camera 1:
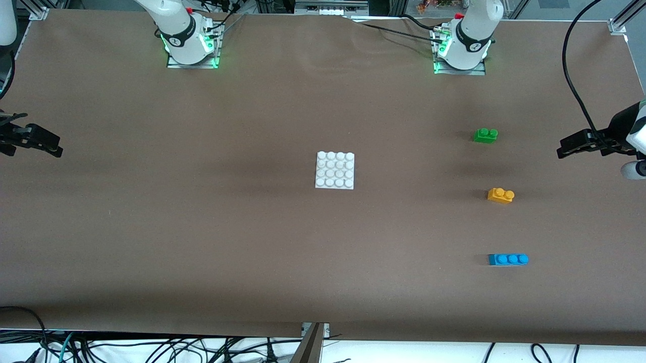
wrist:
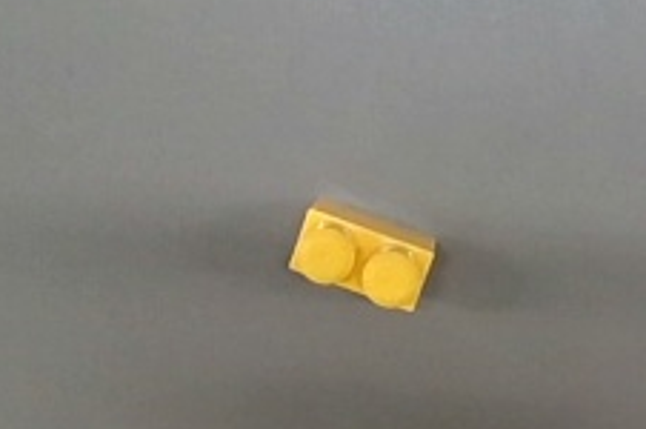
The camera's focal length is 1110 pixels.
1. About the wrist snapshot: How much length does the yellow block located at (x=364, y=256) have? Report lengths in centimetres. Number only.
6.3
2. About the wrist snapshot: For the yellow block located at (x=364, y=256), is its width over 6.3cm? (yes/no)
No
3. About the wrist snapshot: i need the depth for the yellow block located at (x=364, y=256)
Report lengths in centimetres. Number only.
51.9
